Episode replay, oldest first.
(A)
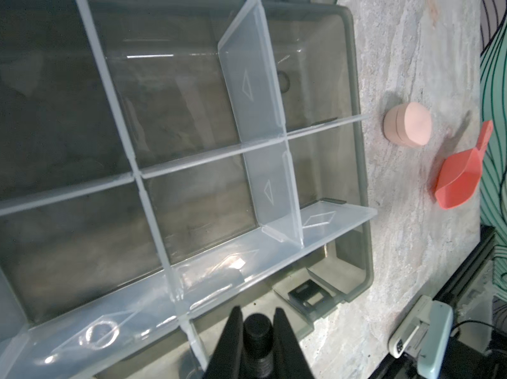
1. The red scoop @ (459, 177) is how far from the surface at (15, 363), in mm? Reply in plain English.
Straight line: 469mm.
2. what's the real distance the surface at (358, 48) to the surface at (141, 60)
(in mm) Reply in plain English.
Approximately 202mm.
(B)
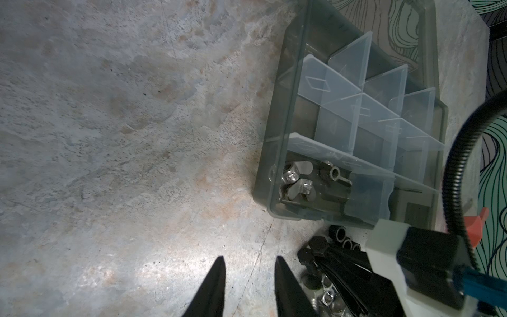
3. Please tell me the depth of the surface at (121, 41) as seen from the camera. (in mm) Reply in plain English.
144mm.
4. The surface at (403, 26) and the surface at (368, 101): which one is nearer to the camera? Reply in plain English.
The surface at (368, 101).
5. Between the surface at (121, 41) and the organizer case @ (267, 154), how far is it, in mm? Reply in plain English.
Straight line: 151mm.
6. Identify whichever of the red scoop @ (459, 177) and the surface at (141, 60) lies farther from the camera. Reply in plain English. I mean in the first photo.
The red scoop @ (459, 177), it's more distant.
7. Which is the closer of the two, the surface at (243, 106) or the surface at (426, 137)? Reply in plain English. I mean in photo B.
I'd say the surface at (243, 106).
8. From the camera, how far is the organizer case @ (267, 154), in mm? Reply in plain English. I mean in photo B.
Maybe 178mm.
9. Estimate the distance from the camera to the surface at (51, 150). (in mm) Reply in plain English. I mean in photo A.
About 113mm from the camera.
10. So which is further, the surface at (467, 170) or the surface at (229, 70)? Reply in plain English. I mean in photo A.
Probably the surface at (467, 170).
